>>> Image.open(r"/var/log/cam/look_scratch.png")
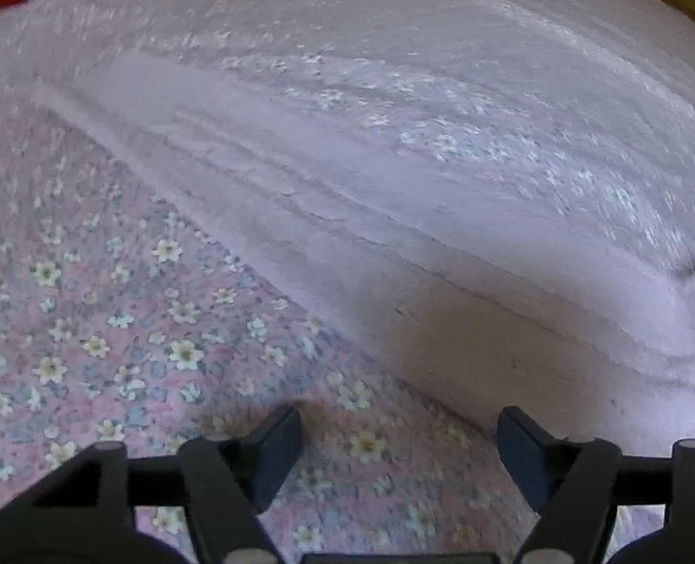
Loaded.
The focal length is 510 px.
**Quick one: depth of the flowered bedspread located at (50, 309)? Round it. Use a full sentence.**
From where the picture was taken, the flowered bedspread located at (50, 309) is about 0.17 metres away.

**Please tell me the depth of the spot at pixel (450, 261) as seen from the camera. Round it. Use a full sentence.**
The z-distance from the camera to the spot at pixel (450, 261) is 0.22 metres.

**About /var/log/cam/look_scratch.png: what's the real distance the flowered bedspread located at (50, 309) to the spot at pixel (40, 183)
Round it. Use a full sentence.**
A string stretched from the flowered bedspread located at (50, 309) to the spot at pixel (40, 183) would measure 0.08 metres.

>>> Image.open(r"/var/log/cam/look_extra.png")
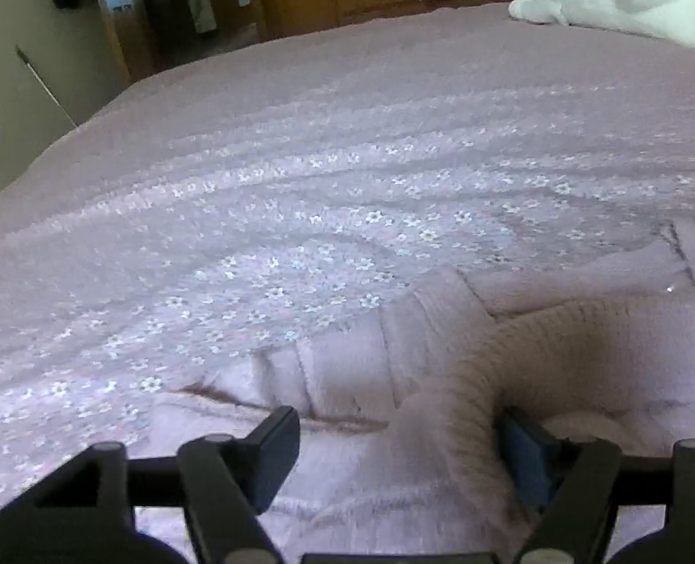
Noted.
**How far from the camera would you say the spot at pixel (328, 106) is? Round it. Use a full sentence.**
The camera is separated from the spot at pixel (328, 106) by 0.63 metres.

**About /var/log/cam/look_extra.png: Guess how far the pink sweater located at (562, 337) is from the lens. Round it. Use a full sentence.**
Seen from the camera, the pink sweater located at (562, 337) lies at a depth of 0.17 metres.

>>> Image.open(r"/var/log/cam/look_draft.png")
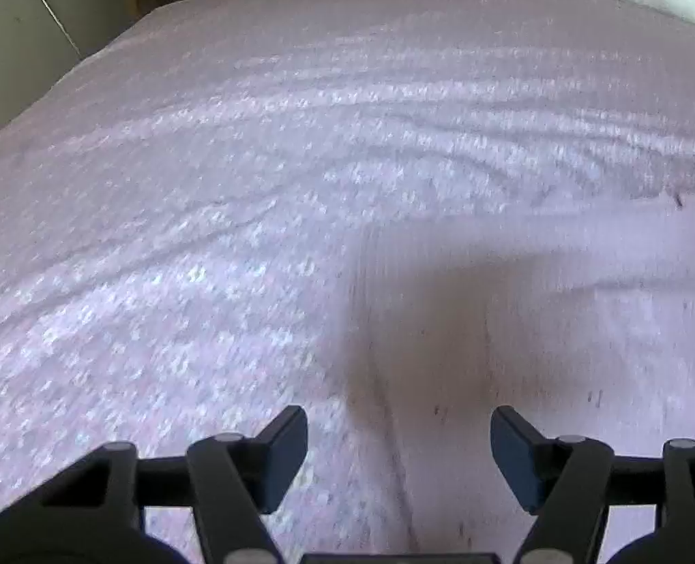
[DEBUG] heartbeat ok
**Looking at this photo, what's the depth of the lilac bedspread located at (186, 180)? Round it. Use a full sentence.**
The range from the camera to the lilac bedspread located at (186, 180) is 0.43 metres.

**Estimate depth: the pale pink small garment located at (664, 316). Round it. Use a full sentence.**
The distance between the lens and the pale pink small garment located at (664, 316) is 0.25 metres.

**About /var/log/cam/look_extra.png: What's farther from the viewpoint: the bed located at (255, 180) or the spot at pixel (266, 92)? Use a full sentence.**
In terms of distance to the camera, between the bed located at (255, 180) and the spot at pixel (266, 92) the larger belongs to the spot at pixel (266, 92).

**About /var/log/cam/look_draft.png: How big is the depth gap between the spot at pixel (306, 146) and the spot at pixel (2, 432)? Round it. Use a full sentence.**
Along the optical axis, the spot at pixel (306, 146) is offset behind the spot at pixel (2, 432) by 0.19 metres.

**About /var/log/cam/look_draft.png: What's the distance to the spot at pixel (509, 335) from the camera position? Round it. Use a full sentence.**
From the lens, the spot at pixel (509, 335) is about 0.26 metres away.

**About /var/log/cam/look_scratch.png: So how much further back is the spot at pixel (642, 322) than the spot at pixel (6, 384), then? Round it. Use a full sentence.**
With the spot at pixel (6, 384) set to zero depth, the spot at pixel (642, 322) sits at 0.07 metres.

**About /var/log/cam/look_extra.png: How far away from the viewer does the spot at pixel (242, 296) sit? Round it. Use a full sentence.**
Measured from the camera, the spot at pixel (242, 296) is 0.33 metres away.

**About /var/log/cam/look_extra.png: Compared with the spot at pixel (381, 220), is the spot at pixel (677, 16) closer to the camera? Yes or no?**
No

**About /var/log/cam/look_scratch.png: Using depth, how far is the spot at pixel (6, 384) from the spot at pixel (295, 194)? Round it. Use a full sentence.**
The actual distance between the spot at pixel (6, 384) and the spot at pixel (295, 194) is close to 0.15 metres.

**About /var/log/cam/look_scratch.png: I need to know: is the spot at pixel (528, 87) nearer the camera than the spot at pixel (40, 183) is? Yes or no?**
No

